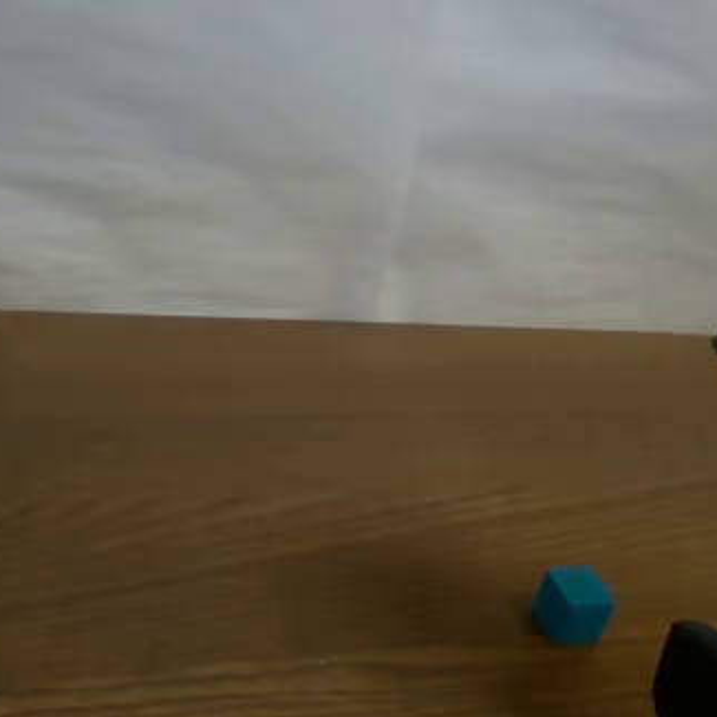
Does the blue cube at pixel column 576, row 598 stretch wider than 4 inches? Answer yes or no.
No.

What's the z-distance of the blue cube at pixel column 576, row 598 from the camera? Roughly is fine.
35 centimetres.

